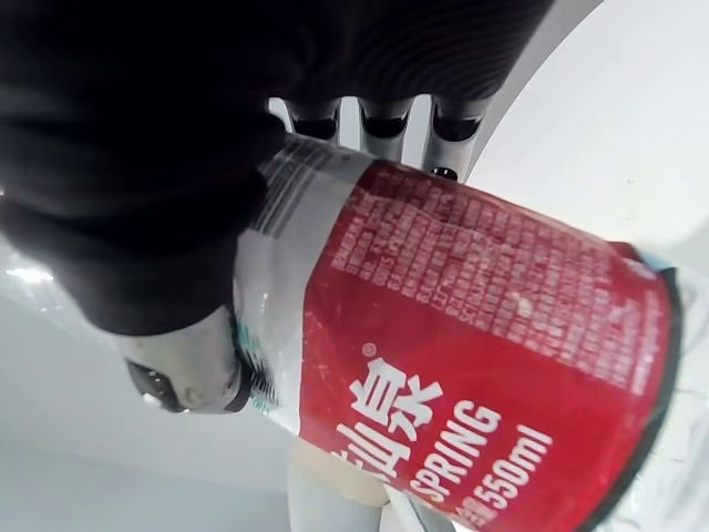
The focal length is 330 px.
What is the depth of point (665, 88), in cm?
23.3
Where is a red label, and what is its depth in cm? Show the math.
Position in the image: (485, 344)
Opposite edges: (306, 298), (647, 422)
Size in the image = sqrt((647 - 306)^2 + (422 - 298)^2) = 363 px
True size: about 7.3 cm
Distance from the camera = focal length * true size / size in the image = 330 * 7.3 / 363 = 6.6 cm
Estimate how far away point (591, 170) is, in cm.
29.3
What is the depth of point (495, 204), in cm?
8.3
